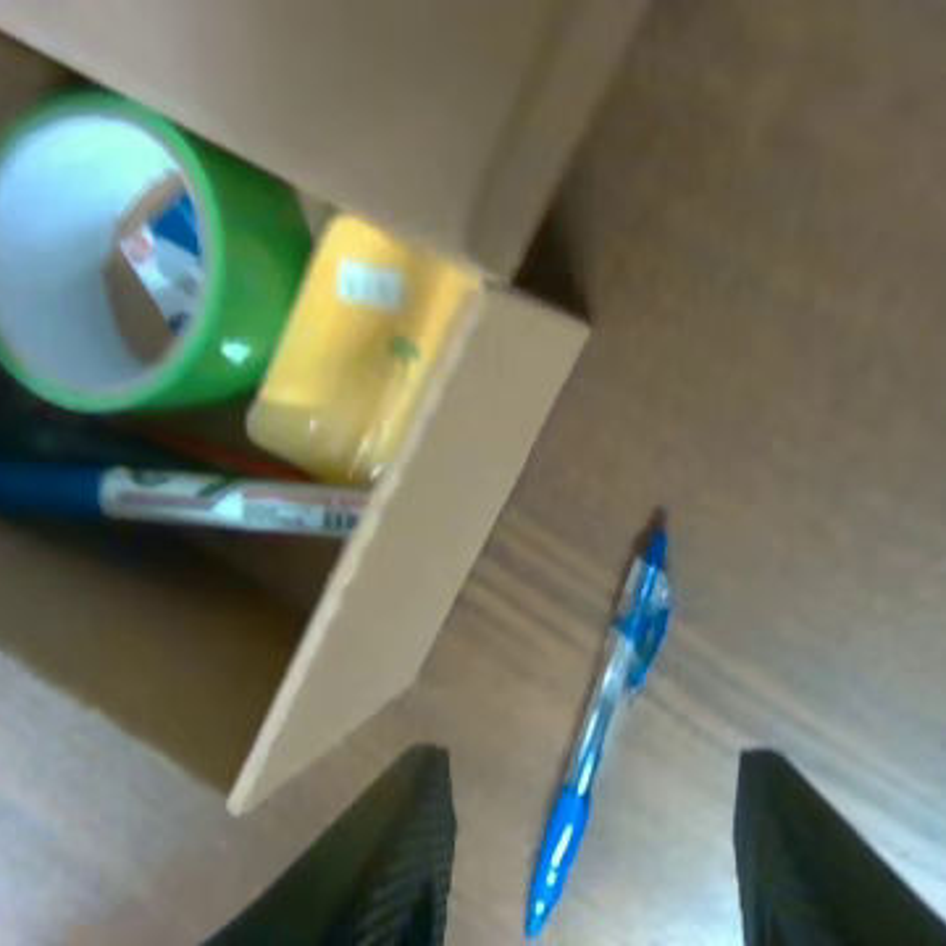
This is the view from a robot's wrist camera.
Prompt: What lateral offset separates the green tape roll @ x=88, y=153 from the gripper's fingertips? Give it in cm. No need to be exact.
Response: left 16 centimetres

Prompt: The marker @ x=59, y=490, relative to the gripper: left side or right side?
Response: left

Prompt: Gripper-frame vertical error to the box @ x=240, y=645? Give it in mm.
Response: down 84 millimetres

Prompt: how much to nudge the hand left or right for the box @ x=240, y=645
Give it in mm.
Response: left 109 millimetres

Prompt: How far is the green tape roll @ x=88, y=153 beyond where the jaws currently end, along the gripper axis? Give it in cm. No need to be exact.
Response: 20 centimetres

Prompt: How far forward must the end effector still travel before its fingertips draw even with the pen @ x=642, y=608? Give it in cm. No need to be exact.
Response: 15 centimetres

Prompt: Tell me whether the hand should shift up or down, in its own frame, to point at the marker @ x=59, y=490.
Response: down

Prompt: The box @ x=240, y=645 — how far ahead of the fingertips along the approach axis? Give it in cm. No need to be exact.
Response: 14 centimetres

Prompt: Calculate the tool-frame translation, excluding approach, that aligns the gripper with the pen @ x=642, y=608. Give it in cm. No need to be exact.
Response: right 1 centimetre, down 8 centimetres

